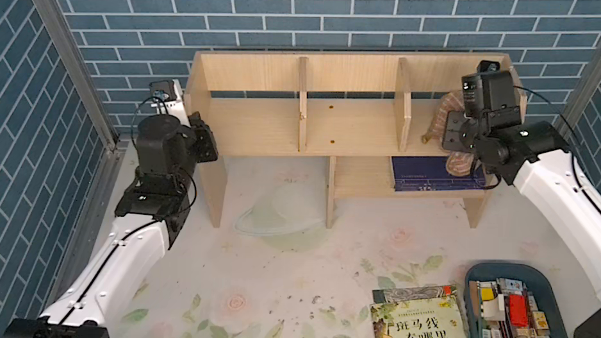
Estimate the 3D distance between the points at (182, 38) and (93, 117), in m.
0.334
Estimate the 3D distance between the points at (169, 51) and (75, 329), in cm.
76.3
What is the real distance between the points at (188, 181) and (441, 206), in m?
0.629
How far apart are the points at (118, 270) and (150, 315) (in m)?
0.457
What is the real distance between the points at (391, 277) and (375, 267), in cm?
4.0
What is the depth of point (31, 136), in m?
0.933
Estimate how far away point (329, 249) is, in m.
1.025
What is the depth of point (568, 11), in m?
1.006
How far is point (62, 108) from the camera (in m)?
1.057
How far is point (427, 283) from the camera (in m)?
0.970
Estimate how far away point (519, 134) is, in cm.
58.9
